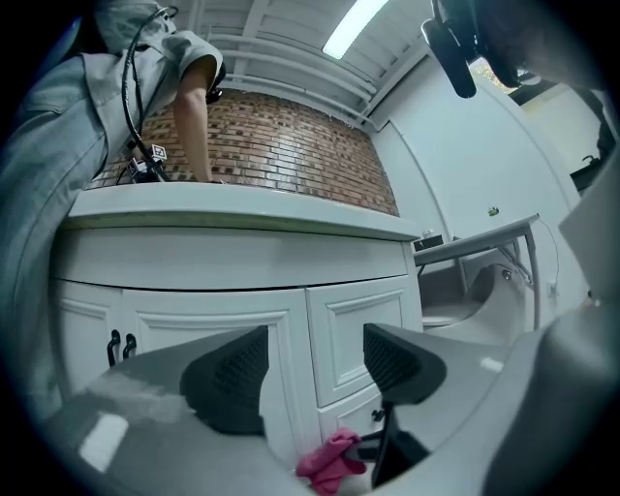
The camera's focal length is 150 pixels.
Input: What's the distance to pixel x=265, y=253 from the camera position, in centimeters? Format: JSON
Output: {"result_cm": 22.5}
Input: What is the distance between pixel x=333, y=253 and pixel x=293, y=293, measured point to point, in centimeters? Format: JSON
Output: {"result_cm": 10.6}
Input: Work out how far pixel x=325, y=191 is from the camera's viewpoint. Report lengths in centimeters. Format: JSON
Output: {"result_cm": 92.3}
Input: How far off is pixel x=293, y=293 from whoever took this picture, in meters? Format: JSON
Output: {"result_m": 0.224}
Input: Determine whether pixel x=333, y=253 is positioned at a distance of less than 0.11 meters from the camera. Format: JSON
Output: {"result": false}
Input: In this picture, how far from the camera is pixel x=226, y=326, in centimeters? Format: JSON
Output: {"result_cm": 17.6}
